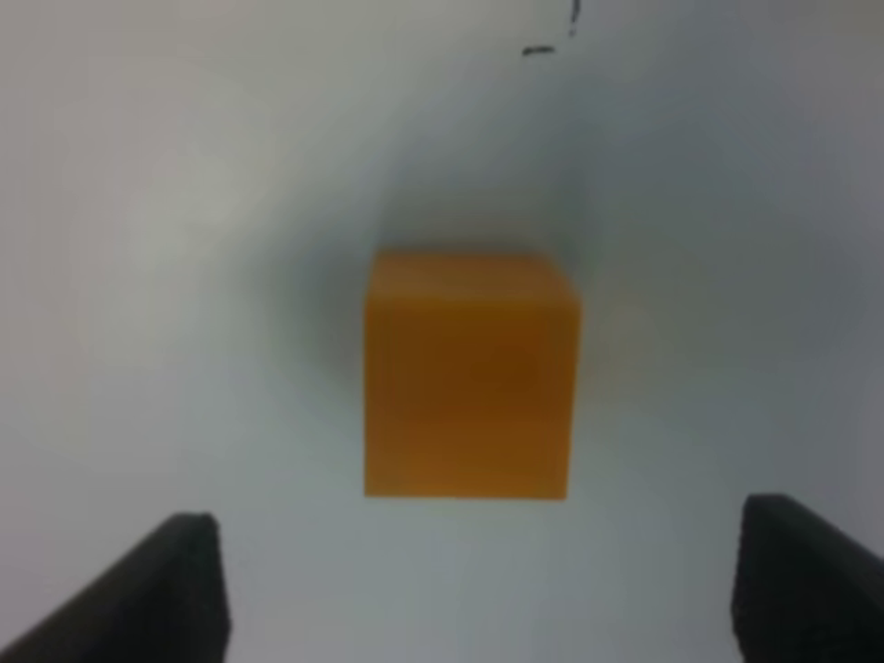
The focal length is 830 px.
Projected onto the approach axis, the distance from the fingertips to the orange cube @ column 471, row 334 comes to 4 cm.
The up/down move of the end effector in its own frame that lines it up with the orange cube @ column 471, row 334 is 2 cm up.
